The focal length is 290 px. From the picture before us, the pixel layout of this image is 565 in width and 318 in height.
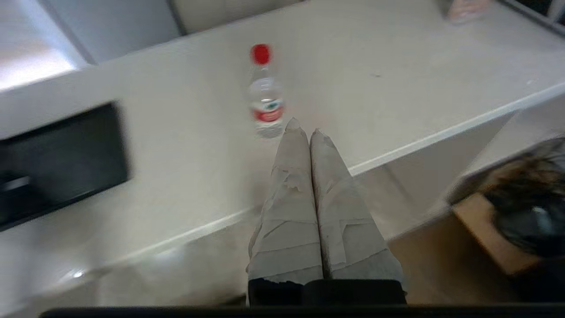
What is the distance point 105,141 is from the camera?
62.5 centimetres

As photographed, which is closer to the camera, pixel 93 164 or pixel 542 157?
pixel 93 164

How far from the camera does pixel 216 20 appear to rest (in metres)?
1.979

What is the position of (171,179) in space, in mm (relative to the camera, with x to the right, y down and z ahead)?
(-226, 40, 566)

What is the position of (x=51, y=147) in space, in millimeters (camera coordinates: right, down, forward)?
(-516, -26, 622)

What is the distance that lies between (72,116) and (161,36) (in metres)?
1.350

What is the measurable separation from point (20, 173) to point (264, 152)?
0.512 meters

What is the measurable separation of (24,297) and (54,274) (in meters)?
0.049

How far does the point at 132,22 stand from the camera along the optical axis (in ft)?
5.612

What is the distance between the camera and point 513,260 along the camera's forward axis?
1078 mm

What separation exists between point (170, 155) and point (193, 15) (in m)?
1.679

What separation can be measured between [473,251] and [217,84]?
127.2cm

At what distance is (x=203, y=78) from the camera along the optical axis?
2.374 ft

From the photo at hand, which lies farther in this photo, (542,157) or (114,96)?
(542,157)

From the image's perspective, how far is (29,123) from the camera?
67.6cm

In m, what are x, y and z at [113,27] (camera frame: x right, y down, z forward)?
(-1.027, -0.796, 1.690)

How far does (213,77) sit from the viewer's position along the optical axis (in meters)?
0.723

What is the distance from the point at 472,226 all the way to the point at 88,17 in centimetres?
224.3

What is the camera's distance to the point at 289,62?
733mm

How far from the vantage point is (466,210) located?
48.08 inches
